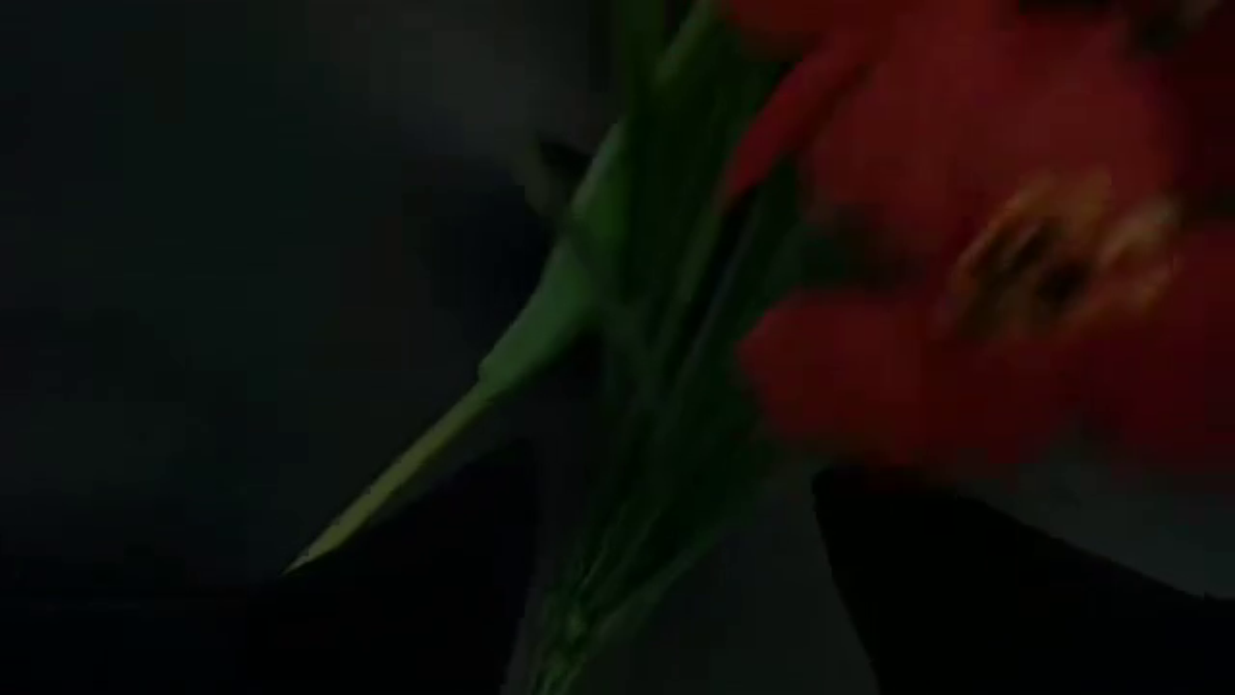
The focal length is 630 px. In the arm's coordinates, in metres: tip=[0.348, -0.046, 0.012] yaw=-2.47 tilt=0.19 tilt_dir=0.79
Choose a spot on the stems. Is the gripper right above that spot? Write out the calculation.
Stems: pixel (618, 522)
Going straight down, the gripper lands at: (685, 447)
Gap right in the image ≈ -0.013 m
Gap up in the image ≈ -0.018 m
Image right, in the arm's axes = (cos(yaw), sin(yaw)) = (cos(-2.47), sin(-2.47)) = (-0.783, -0.622)
Image up, in the arm's axes = (-sin(yaw), cos(yaw)) = (0.622, -0.783)
Move = gap right × image right + gap up × image up = -0.013 × (-0.783, -0.622) + (-0.018) × (0.622, -0.783) = (-0.001, 0.022) m
Target = tip + move = (0.348, -0.046) + (-0.001, 0.022) = (0.347, -0.024) m
Distance to move = √((-0.001)² + 0.022²) = 0.022 m
Lined up (within 0.02 m)? 0.022 ≥ 0.02, so no
